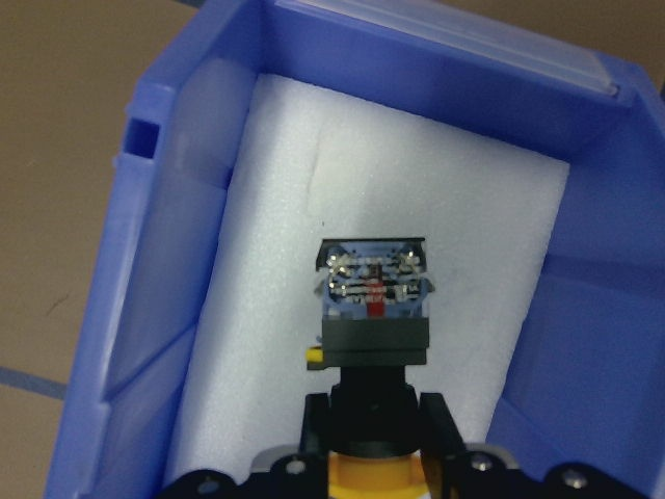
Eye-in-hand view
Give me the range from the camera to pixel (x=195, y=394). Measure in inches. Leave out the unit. 9.8
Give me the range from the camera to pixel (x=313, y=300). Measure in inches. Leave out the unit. 9.9
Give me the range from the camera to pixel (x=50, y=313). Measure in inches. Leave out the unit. 10.8
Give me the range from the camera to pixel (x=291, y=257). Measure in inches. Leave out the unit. 9.8
